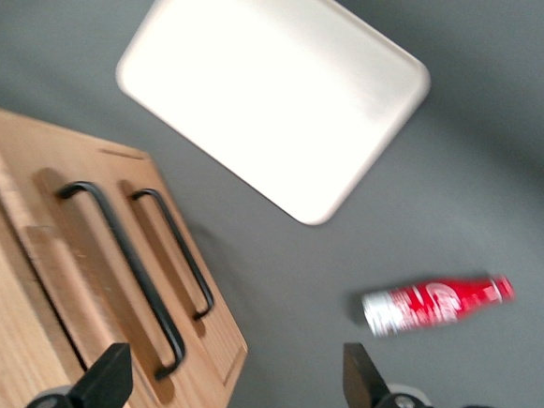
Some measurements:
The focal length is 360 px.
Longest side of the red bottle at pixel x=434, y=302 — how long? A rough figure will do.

20 centimetres

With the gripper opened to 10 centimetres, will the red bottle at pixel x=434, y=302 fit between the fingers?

yes

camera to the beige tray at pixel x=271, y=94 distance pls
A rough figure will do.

51 centimetres

